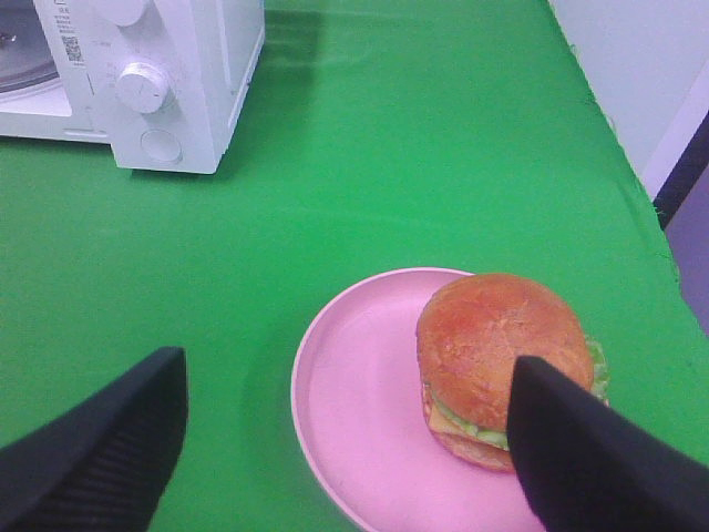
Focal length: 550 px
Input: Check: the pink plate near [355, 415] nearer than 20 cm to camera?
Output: No.
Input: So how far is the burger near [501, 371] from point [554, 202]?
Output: 29.7 cm.
